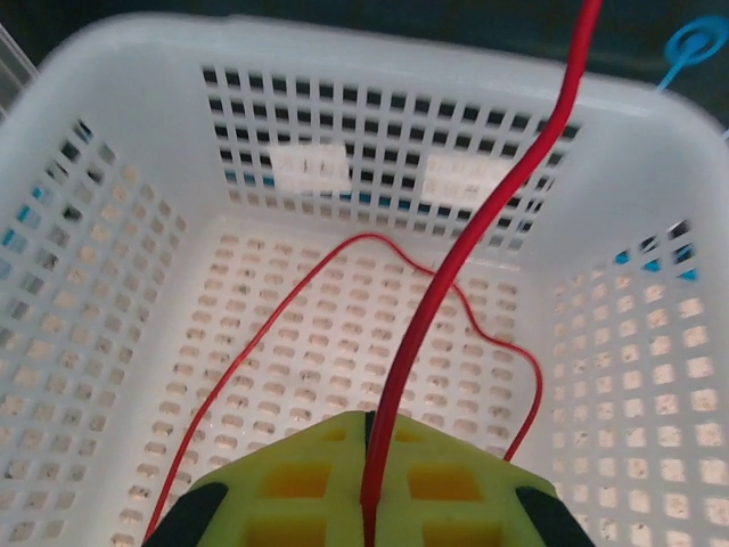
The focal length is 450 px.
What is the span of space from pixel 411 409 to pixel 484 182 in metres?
0.114

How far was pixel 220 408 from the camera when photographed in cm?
21.5

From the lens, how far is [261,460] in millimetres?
69

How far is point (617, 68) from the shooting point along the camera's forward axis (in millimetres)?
172

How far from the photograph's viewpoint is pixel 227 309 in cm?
23.6

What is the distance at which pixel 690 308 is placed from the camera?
0.502 feet

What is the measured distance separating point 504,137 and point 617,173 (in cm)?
4.9

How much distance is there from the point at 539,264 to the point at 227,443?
0.180 m

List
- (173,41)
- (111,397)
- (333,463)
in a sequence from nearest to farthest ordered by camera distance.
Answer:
(333,463) < (173,41) < (111,397)

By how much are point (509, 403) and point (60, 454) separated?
7.84 inches

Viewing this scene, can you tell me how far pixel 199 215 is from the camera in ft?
0.809

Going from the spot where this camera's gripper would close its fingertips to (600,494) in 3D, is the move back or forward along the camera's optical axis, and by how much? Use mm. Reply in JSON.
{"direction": "forward", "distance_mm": 71}

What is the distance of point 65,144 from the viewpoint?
176 millimetres

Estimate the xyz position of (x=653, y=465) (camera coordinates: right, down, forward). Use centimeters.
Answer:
(9.6, 6.4, 14.6)

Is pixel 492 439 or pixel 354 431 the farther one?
pixel 492 439

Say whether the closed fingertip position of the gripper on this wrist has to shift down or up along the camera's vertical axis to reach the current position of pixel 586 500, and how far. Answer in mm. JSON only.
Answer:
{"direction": "down", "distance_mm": 54}

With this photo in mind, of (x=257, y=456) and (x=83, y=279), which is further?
(x=83, y=279)

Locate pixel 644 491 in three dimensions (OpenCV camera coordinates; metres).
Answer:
(0.094, 0.073, 0.147)

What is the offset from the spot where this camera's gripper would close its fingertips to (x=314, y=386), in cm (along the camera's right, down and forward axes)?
(-2.6, 2.2, 12.6)

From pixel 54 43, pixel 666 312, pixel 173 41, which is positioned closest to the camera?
pixel 666 312

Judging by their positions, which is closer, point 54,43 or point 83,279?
point 83,279

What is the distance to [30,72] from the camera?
0.254m

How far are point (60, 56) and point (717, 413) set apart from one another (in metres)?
0.261

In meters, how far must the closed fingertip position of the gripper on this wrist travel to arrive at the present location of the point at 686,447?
0.110

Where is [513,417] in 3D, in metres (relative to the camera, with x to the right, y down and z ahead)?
(0.072, 0.070, 0.213)

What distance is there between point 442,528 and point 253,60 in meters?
0.186

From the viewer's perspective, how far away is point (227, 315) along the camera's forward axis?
0.234 meters
